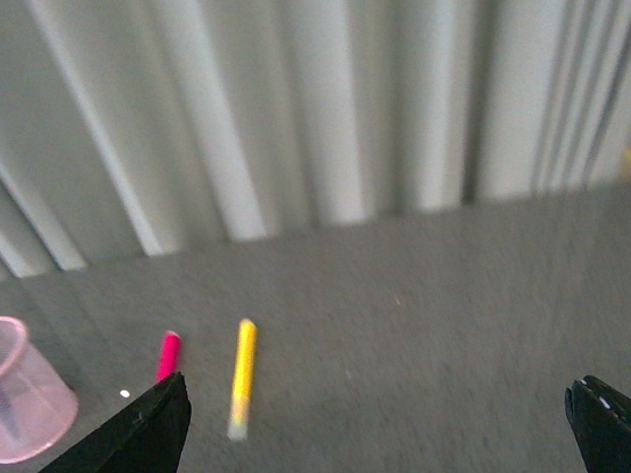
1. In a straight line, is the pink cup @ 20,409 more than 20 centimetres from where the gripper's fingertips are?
Yes.
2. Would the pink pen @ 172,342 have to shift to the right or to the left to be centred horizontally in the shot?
right
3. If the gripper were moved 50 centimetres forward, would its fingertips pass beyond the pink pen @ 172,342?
Yes.
